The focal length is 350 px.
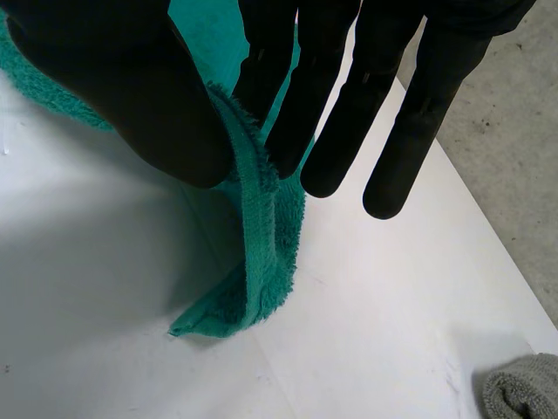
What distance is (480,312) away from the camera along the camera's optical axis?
391 mm

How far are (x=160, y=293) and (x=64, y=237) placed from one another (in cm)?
4.9

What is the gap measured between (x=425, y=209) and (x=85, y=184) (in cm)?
38.3

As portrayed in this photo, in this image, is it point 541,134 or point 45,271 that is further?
point 541,134

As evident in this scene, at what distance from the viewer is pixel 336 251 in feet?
0.876

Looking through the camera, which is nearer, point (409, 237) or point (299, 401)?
point (299, 401)

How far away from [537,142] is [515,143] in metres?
0.028

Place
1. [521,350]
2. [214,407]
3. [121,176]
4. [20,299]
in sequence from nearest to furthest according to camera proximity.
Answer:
[20,299] → [214,407] → [121,176] → [521,350]

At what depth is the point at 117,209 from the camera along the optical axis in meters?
0.168

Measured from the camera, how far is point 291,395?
183 millimetres

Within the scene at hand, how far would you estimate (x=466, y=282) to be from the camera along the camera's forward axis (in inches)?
15.94

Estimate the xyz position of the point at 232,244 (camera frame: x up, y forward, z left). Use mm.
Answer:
(-23, 203, 26)

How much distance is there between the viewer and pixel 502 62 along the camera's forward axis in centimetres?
53.2

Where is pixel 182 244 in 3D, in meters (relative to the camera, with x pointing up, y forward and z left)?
(-0.020, 0.182, 0.049)

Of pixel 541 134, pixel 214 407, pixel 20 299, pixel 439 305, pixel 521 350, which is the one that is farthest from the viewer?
pixel 541 134

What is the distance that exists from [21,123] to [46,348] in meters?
0.101

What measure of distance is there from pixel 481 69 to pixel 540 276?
1.160 feet

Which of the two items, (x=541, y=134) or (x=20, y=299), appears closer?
(x=20, y=299)

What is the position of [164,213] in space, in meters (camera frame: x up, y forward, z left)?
(-0.004, 0.184, 0.060)

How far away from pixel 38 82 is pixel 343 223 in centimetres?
22.7

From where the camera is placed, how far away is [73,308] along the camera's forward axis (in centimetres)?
13.8

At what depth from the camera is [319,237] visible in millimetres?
261

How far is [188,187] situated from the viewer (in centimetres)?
20.2
